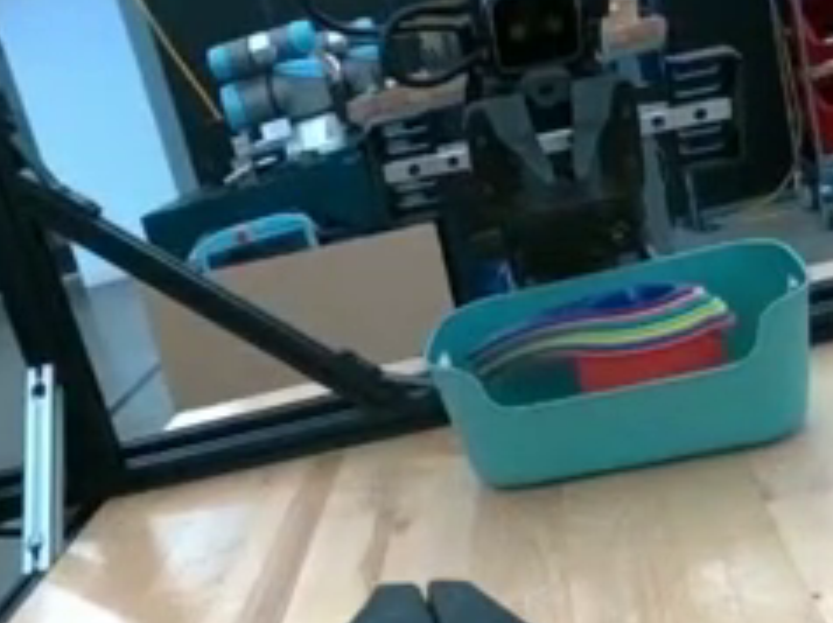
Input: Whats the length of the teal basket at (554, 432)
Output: roughly 17.8 cm
